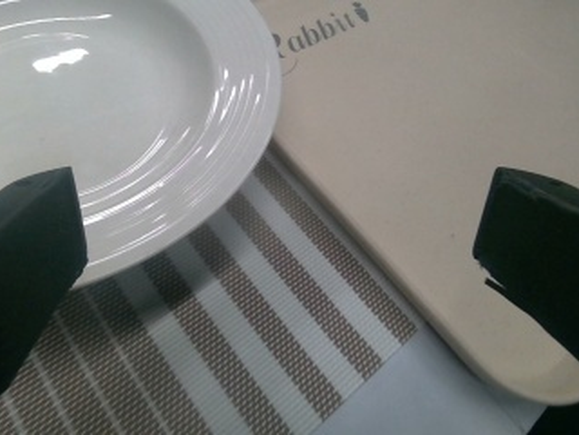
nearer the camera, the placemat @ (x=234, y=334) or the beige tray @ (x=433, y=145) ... the placemat
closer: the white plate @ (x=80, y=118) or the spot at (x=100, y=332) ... the spot at (x=100, y=332)
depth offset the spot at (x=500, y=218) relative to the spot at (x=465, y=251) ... -4.3 in
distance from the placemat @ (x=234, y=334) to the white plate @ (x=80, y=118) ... 4.9 in
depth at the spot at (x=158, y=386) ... 5.4 in
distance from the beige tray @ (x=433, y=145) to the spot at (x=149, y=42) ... 6.4 in
